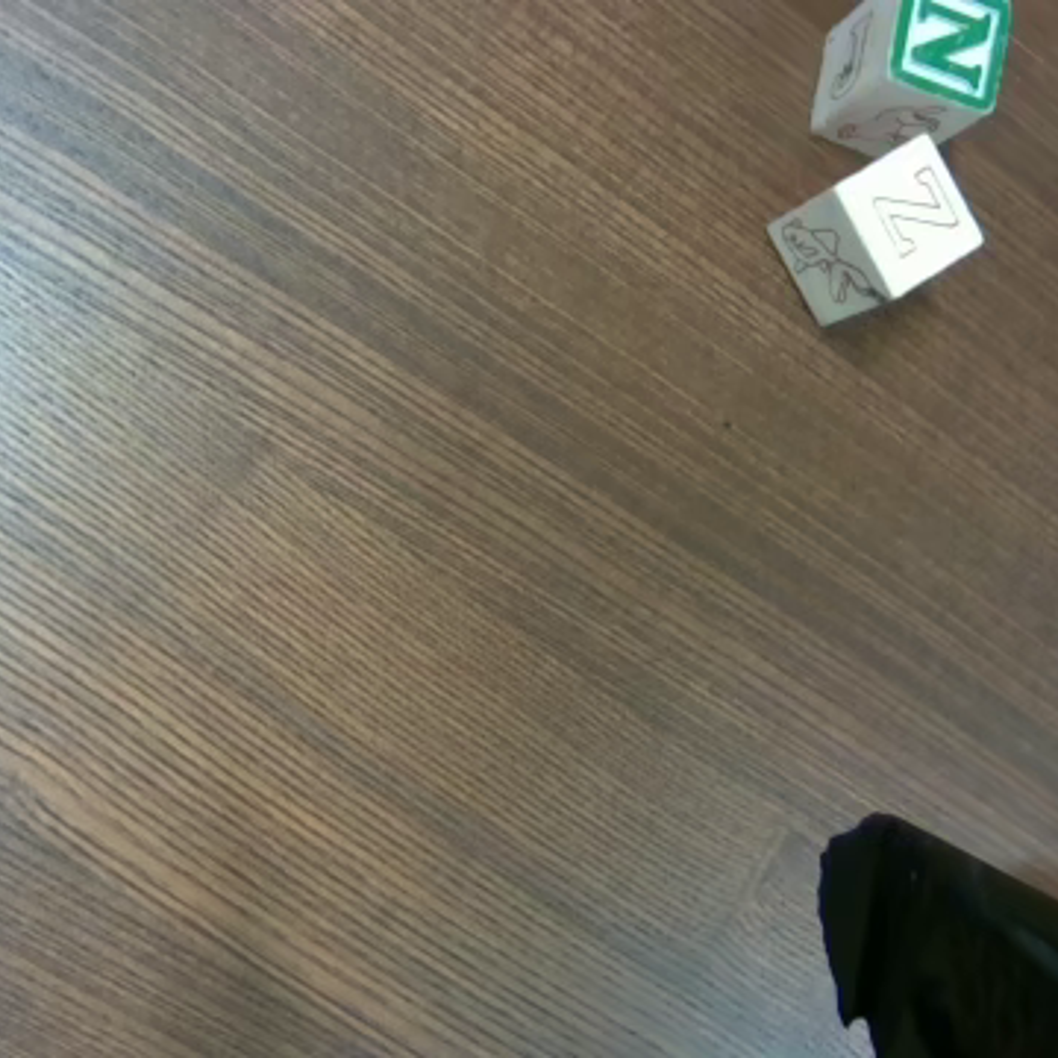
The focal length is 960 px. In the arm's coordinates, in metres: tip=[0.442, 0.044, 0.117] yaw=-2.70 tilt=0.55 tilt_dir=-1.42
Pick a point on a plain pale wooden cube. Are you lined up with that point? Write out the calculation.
Plain pale wooden cube: at (886, 230)
Spot straight below the gripper: (287, 710)
Offset right in the image ≈ 0.136 m
Offset up in the image ≈ 0.115 m
Image right, in the arm's axes = (cos(yaw), sin(yaw)) = (cos(-2.70), sin(-2.70)) = (-0.904, -0.427)
Image up, in the arm's axes = (-sin(yaw), cos(yaw)) = (0.427, -0.904)
Move = offset right × image right + offset up × image up = 0.136 × (-0.904, -0.427) + 0.115 × (0.427, -0.904) = (-0.074, -0.162) m
Target = tip + move = (0.442, 0.044) + (-0.074, -0.162) = (0.368, -0.118) m
Length of the move = √((-0.074)² + (-0.162)²) = 0.178 m
Lined up (within 0.02 m)? 0.178 ≥ 0.02, so no
